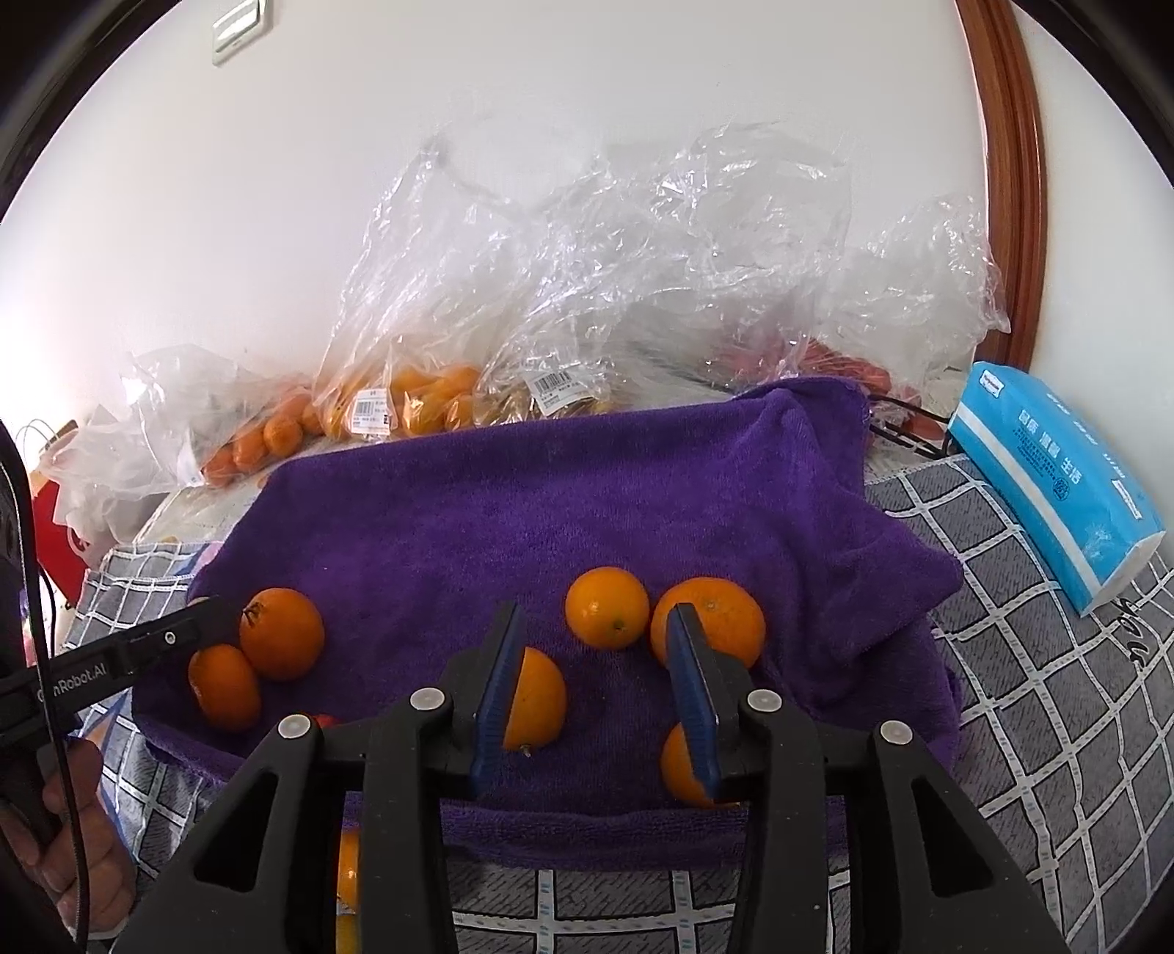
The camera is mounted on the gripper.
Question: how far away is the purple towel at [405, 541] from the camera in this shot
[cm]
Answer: 23.6

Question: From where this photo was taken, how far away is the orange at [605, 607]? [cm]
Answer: 15.6

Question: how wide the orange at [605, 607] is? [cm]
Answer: 3.1

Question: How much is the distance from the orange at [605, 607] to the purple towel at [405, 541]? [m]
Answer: 0.136

